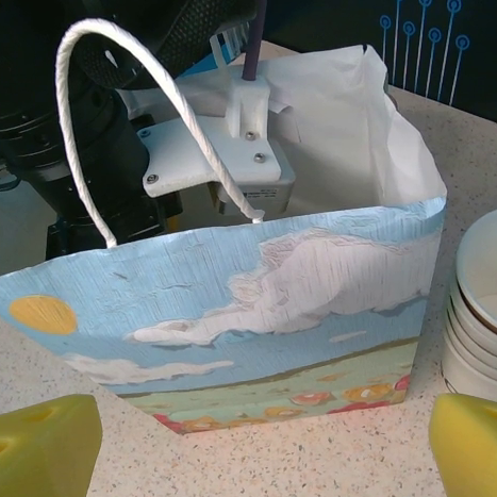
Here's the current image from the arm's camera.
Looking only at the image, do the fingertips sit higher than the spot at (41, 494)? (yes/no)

Yes.

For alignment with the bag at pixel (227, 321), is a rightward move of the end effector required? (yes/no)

No.

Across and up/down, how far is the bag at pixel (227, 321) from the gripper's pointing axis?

Left by 17 mm / down by 49 mm.

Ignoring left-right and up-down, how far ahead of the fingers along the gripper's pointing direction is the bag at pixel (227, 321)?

107 mm.

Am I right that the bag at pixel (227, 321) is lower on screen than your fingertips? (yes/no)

No.

